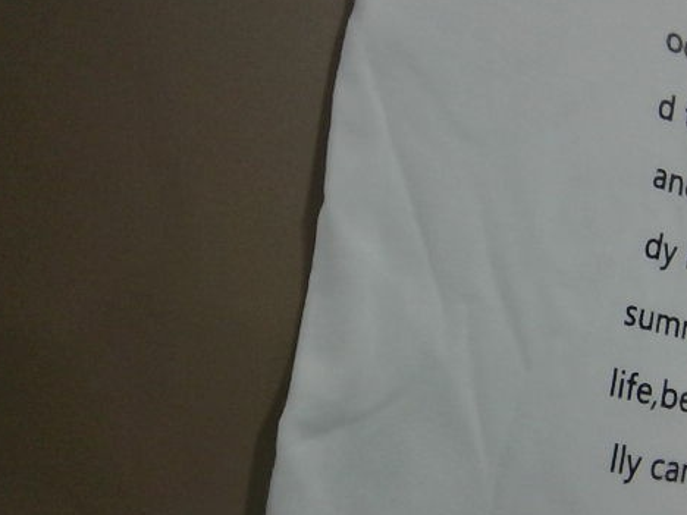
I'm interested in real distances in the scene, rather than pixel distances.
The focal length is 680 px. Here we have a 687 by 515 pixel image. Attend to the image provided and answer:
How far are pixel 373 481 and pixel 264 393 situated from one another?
3.7 cm

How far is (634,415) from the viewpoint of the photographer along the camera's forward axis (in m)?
0.209

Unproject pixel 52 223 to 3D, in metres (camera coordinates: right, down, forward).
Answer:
(-0.066, -0.008, 0.156)

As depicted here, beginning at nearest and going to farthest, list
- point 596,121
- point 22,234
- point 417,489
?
point 22,234 → point 417,489 → point 596,121

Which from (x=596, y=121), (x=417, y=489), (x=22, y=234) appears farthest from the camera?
(x=596, y=121)

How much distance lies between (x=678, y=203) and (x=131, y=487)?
0.181 meters

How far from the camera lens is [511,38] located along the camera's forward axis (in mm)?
197

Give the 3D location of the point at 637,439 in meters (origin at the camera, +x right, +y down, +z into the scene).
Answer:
(0.091, 0.056, 0.209)

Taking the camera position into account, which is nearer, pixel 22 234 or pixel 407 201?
pixel 22 234

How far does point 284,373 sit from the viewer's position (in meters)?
0.173

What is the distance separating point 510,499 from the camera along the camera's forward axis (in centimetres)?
19.3

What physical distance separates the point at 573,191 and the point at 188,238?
114mm

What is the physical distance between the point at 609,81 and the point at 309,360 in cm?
12.6

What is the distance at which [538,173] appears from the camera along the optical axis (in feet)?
0.653

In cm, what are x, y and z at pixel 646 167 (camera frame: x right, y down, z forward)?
(9.5, -2.8, 21.3)

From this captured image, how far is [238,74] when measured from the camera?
171 millimetres

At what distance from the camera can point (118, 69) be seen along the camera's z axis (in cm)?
16.1

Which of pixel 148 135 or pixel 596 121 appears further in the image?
pixel 596 121

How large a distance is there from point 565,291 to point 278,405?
92 millimetres

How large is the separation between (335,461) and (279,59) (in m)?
0.103

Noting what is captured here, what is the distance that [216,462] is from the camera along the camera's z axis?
16.7 cm

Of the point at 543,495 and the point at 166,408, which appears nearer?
the point at 166,408

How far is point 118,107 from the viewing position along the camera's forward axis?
161 mm
